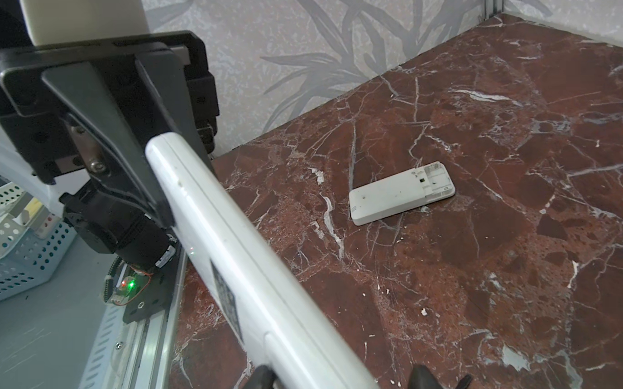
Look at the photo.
The back cover located at column 318, row 381 is at a depth of 7.6 cm.
Checking pixel column 355, row 25 against pixel column 74, row 4, the one with less depth is pixel column 74, row 4.
The distance separating pixel column 370, row 75 and the back cover located at column 318, row 381 is roughly 74.0 cm.
